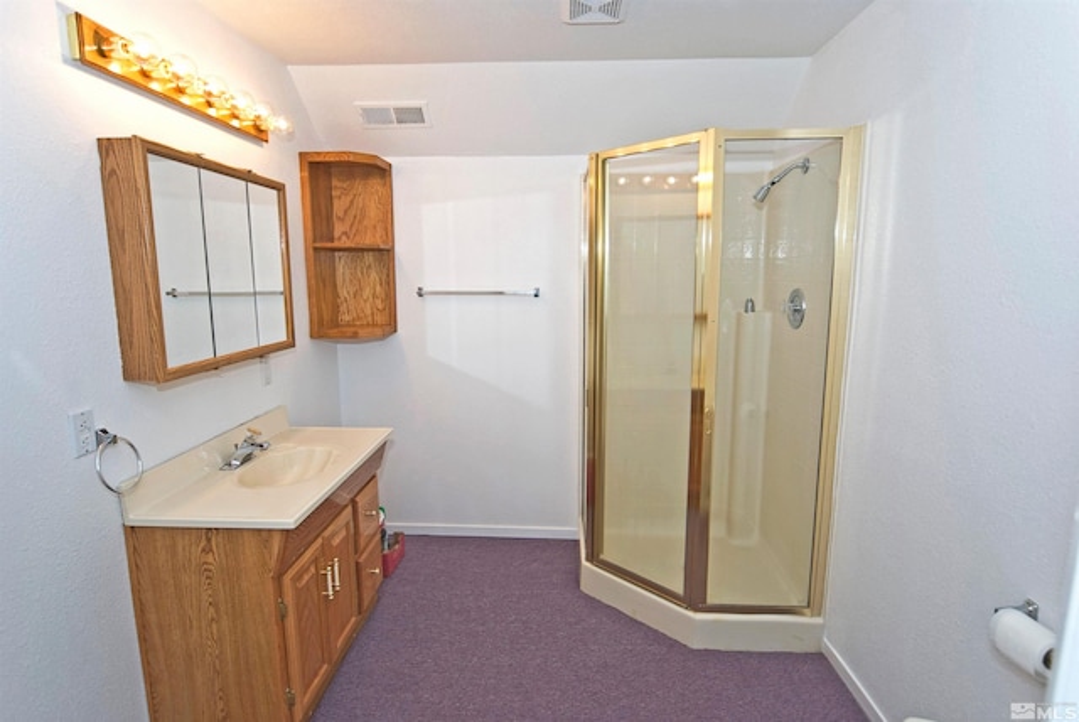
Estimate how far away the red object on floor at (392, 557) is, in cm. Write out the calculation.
Edge pixels: (397, 531), (389, 577)
Physical size ~ 24.7 cm
Apparent size = sqrt((397 - 389)**2 + (577 - 531)**2) = 47 px
Focal length ~ 530 px
Distance = focal length * physical size / apparent size = 530 * 24.7 / 47 = 278.5 cm
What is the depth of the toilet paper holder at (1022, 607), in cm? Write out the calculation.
Edge pixels: (994, 608), (1039, 616)
Physical size ~ 10.5 cm
Apparent size = sqrt((1039 - 994)**2 + (616 - 608)**2) = 46 px
Distance = focal length * physical size / apparent size = 530 * 10.5 / 46 = 121.0 cm
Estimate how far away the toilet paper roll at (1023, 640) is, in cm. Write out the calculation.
Edge pixels: (990, 617), (1052, 664)
Physical size ~ 16.7 cm
Apparent size = sqrt((1052 - 990)**2 + (664 - 617)**2) = 78 px
Distance = focal length * physical size / apparent size = 530 * 16.7 / 78 = 113.5 cm
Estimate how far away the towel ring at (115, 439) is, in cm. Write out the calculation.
Edge pixels: (119, 434), (119, 496)
Physical size ~ 17.3 cm
Apparent size = 496 - 434 = 62 px
Distance = focal length * physical size / apparent size = 530 * 17.3 / 62 = 147.9 cm
